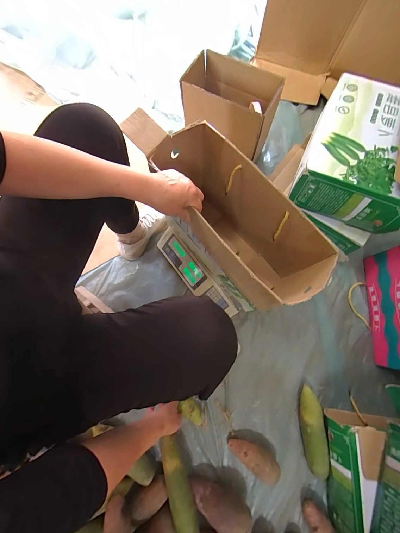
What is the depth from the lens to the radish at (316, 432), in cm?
57.1
